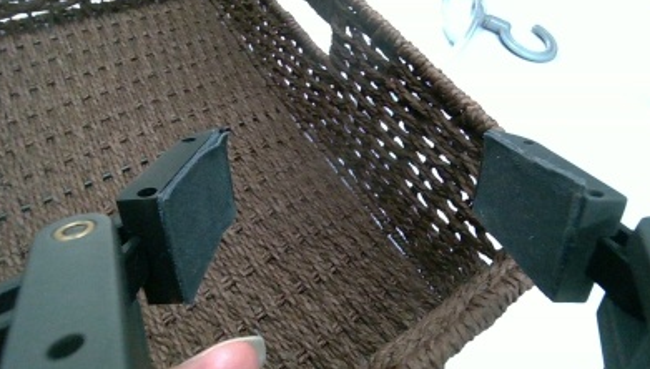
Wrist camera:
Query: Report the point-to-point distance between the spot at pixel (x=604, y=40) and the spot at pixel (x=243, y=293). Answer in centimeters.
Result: 47.1
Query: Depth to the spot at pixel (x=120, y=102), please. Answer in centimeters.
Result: 27.2
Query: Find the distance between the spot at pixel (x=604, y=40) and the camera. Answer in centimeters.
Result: 40.0
